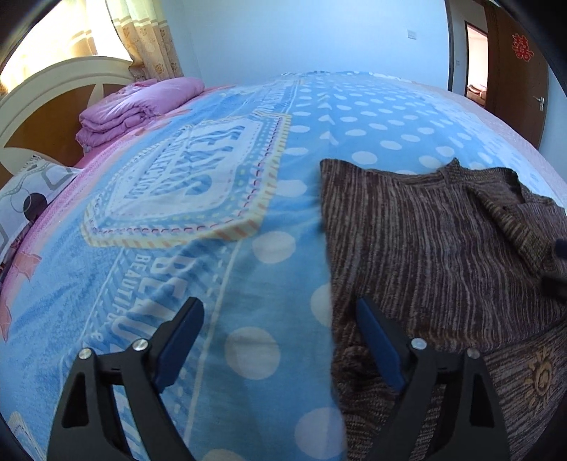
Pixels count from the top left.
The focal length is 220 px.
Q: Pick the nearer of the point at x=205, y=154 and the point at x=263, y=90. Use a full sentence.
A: Of the point at x=205, y=154 and the point at x=263, y=90, nearest the camera position is the point at x=205, y=154.
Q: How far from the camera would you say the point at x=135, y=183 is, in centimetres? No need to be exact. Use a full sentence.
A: Measured from the camera, the point at x=135, y=183 is 26 cm away.
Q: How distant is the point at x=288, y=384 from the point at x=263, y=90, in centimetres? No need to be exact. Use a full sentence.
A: The Euclidean distance from the point at x=263, y=90 to the point at x=288, y=384 measures 70 cm.
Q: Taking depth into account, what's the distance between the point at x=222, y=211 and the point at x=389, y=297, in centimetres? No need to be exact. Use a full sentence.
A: As the crow flies, the point at x=222, y=211 to the point at x=389, y=297 is 14 cm.
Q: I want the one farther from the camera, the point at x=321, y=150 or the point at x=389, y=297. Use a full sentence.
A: Of the pair the point at x=321, y=150 and the point at x=389, y=297, the one farther out is the point at x=321, y=150.
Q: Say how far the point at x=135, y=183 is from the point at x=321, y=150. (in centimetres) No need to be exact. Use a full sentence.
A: The point at x=321, y=150 lies at a distance from the point at x=135, y=183 of about 26 cm.
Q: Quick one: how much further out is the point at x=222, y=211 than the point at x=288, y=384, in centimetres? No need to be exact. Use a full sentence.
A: Taking the point at x=288, y=384 as the reference, the point at x=222, y=211 is farther away by 9 cm.
